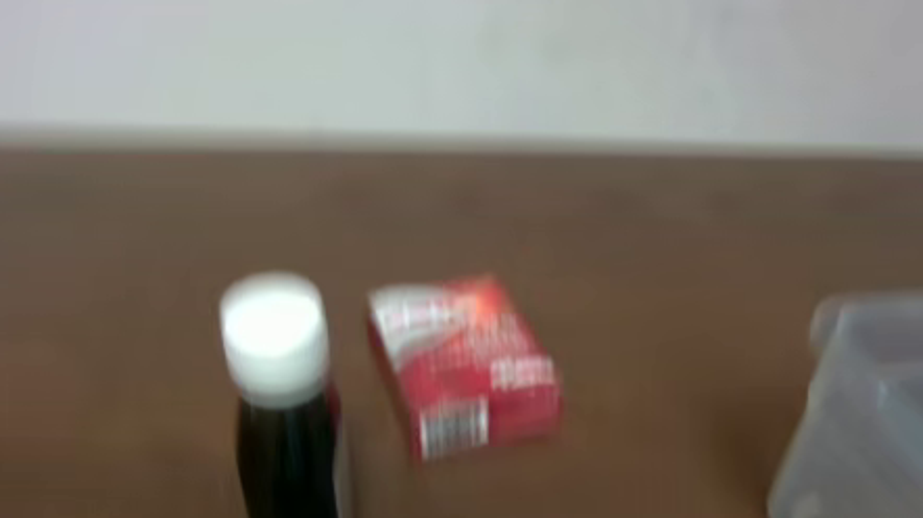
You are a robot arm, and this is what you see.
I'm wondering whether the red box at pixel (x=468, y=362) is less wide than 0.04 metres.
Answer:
nope
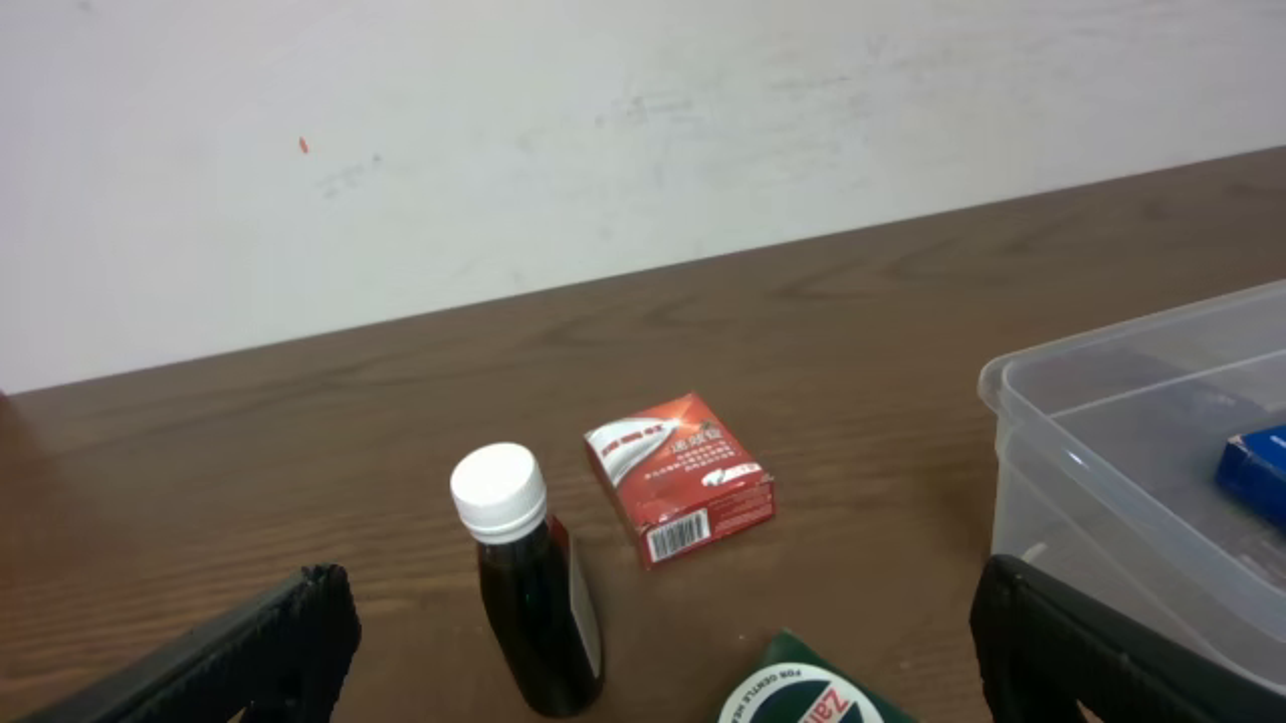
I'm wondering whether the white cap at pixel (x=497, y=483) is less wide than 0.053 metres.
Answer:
yep
